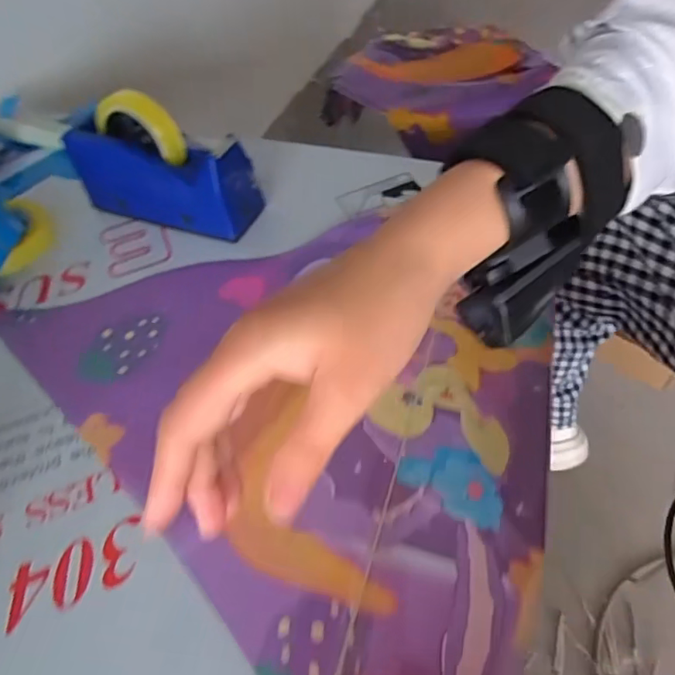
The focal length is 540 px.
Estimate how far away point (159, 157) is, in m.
0.559
